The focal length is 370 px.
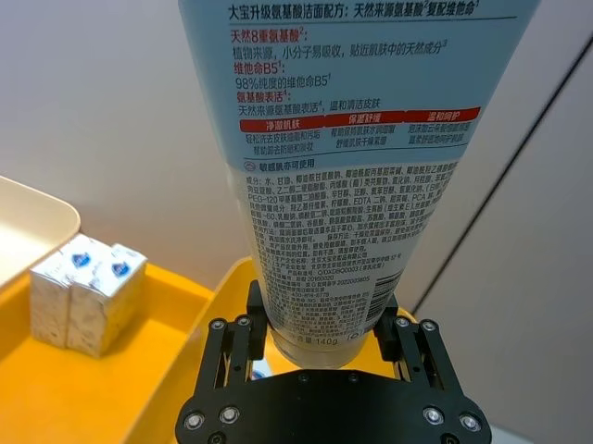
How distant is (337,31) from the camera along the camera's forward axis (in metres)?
0.06

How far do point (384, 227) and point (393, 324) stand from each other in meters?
0.07

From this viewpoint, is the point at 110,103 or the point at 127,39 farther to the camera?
the point at 110,103

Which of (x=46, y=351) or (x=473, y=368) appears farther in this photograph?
(x=473, y=368)

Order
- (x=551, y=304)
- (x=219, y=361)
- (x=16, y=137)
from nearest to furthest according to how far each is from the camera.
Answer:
(x=219, y=361) < (x=551, y=304) < (x=16, y=137)

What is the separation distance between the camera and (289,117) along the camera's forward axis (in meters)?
0.07

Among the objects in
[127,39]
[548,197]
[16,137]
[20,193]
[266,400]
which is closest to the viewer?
[266,400]

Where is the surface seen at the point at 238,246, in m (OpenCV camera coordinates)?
(-0.065, 0.027, 0.397)

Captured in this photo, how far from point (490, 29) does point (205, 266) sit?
0.40 metres

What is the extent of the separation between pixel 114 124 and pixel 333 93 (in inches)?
13.93

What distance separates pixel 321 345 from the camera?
0.14 m

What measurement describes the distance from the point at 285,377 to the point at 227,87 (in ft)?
0.30

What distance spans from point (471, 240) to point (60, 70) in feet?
1.36

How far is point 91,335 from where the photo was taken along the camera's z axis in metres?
0.34

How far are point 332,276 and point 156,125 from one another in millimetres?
301

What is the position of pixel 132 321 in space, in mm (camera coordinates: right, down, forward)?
(-186, 112, 406)

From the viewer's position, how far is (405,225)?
0.10m

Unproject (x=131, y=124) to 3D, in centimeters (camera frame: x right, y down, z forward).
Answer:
(-16.3, -9.6, 35.4)

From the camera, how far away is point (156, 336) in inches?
15.84

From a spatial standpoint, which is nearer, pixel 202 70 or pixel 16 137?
pixel 202 70

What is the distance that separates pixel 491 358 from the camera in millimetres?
389

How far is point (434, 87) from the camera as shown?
7.1cm

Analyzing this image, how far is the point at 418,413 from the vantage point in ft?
0.36
